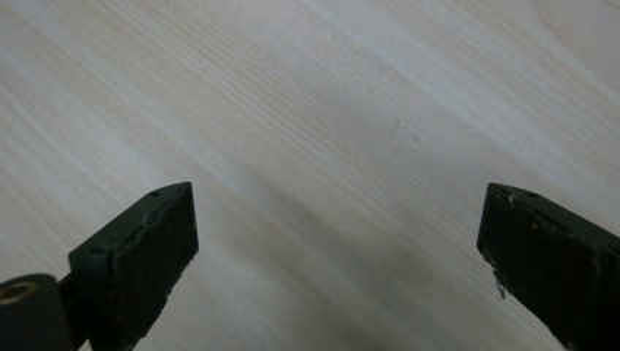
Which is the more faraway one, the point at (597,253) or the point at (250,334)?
The point at (250,334) is deeper.
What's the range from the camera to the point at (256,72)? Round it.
I'd say 13 cm.
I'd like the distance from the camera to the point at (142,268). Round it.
I'd say 7 cm.
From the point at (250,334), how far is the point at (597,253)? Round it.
Estimated: 11 cm.
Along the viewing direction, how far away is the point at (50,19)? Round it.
14 cm, roughly.
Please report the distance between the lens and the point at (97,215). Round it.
It's roughly 13 cm from the lens.
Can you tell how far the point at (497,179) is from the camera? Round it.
The point at (497,179) sits about 13 cm away.
